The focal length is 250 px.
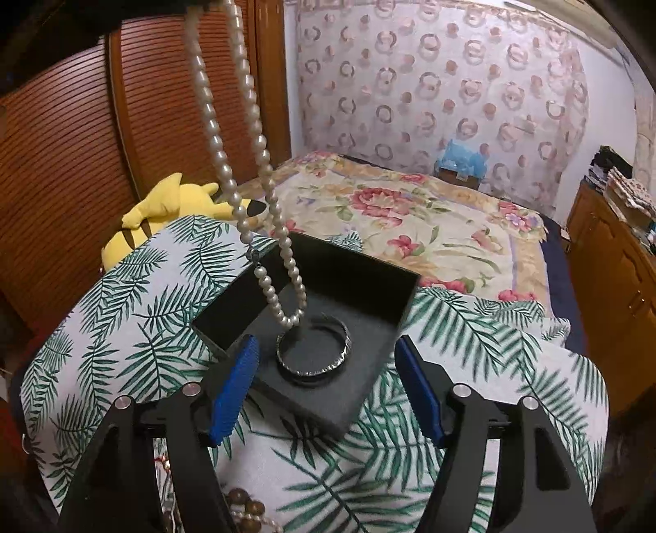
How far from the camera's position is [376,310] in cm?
22.3

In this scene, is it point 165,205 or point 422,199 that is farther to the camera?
point 422,199

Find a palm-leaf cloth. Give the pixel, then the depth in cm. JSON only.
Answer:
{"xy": [123, 312], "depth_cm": 24.0}

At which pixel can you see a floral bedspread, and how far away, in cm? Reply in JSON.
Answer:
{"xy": [410, 213], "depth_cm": 92.2}

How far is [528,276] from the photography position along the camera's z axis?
646 mm

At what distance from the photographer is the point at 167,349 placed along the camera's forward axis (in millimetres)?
207

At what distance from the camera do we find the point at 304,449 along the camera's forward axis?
147 millimetres

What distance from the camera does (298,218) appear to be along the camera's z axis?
2.907ft

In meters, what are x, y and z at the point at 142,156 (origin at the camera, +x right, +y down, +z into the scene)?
(-0.667, -0.438, 0.656)

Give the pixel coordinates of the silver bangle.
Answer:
(314, 349)

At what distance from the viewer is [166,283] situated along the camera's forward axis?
0.27m

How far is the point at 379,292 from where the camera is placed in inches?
8.35

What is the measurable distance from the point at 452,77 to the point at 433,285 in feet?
5.26

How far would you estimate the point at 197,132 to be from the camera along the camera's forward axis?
824 mm

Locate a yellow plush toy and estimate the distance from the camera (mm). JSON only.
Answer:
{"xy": [164, 209], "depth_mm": 564}

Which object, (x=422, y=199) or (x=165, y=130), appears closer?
(x=165, y=130)

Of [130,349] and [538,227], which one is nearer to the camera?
[130,349]

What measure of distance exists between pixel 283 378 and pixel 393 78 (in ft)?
6.52

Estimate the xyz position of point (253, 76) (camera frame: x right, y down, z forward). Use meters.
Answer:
(-0.357, -0.982, 0.915)

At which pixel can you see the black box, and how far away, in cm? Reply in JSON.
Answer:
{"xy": [369, 369], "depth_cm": 19.1}

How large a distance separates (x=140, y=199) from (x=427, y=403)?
1.03 m

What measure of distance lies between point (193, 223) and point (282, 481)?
15.20 inches

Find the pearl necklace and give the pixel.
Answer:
(220, 156)
